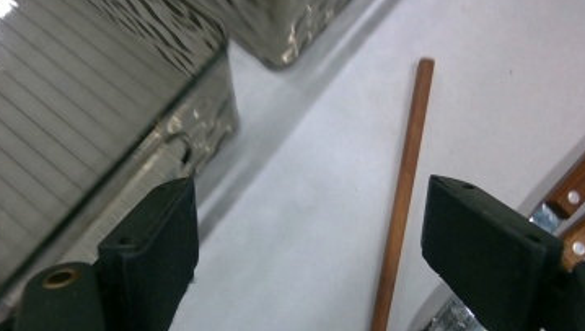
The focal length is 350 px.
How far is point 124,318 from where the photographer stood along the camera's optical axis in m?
0.065

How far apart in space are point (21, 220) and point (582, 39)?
32.9 cm

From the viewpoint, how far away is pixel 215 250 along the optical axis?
17.5 centimetres

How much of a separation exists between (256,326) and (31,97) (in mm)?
168

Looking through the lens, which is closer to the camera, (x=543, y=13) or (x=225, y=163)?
(x=225, y=163)

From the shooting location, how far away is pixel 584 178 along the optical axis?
0.606 feet

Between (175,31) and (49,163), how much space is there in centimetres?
9.7

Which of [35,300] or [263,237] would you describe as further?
[263,237]

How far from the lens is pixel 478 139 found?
198mm

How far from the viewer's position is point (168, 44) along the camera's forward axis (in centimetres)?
16.7

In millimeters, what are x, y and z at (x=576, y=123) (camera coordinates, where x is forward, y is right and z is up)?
(205, 161, 24)

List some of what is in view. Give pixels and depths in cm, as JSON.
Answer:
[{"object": "brown chopstick", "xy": [401, 207], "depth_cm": 18.4}]

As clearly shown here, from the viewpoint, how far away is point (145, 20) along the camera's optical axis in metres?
0.159

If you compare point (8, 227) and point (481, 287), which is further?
point (8, 227)

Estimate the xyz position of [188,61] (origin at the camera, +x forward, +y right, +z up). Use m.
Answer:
(0.170, -0.050, 0.050)

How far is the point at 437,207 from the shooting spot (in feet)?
0.307

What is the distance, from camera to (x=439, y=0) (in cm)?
21.9

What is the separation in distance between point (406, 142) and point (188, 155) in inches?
4.54
